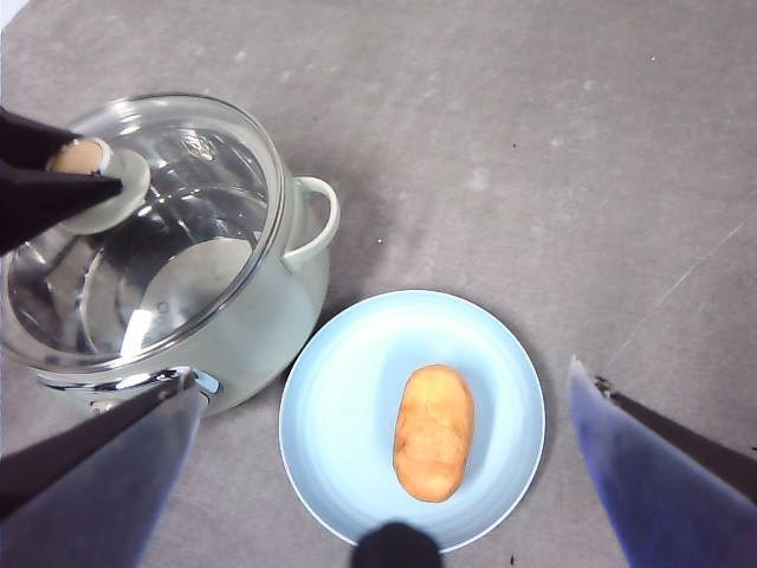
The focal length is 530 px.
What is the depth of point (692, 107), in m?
0.521
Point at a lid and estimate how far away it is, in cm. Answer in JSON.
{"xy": [107, 296], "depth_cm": 47.7}
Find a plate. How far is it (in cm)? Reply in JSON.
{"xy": [390, 331], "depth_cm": 45.3}
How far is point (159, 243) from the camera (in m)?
0.509
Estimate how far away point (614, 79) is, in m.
0.555
